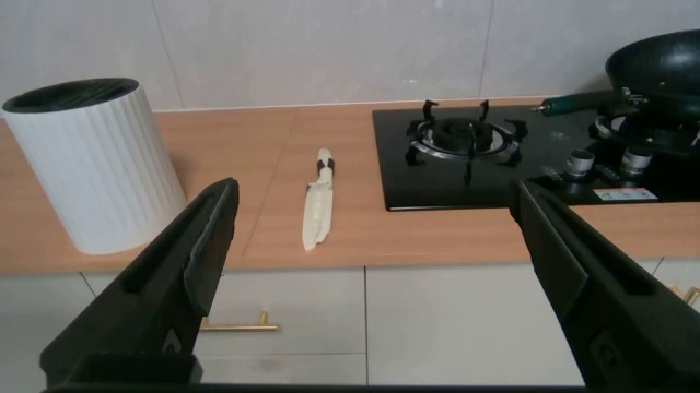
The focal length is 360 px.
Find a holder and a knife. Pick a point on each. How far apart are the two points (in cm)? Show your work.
Holder: pixel (98, 153), depth ≈ 41.0 cm
Knife: pixel (317, 202), depth ≈ 50.8 cm
Offset across the image ≈ 25.3 cm
Depth offset = 50.8 - 41.0 = 9.8 cm
Distance = √(offset across the image² + depth offset²) = √(25.3² + 9.8²) = 27.1 cm
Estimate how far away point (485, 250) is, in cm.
44.7
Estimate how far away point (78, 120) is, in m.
0.38
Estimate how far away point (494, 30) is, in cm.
84.2
